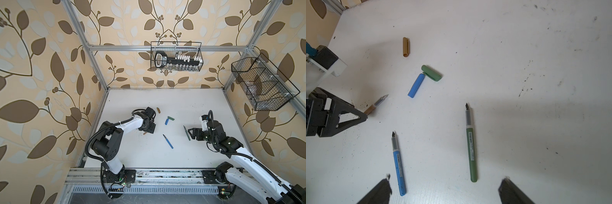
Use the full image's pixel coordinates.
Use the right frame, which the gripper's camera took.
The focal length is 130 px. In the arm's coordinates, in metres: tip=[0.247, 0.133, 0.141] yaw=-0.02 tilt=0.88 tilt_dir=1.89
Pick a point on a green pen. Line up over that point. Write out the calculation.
Green pen: at (471, 148)
Spot straight below the gripper: (473, 173)
Error right in the image ≈ 0.000 m
Error up in the image ≈ 0.035 m
Image right, in the arm's axes = (cos(yaw), sin(yaw)) = (cos(-0.02), sin(-0.02)) = (1.000, -0.020)
Image up, in the arm's axes = (-sin(yaw), cos(yaw)) = (0.020, 1.000)
Move = error right * image right + error up * image up = 0.000 * (1.000, -0.020) + 0.035 * (0.020, 1.000) = (0.001, 0.035) m
Target = tip + move = (0.247, 0.133) + (0.001, 0.035) = (0.248, 0.168) m
Length of the move = sqrt(0.001^2 + 0.035^2) = 0.035 m
Lined up before the move (within 0.02 m)? 0.035 >= 0.02, so no
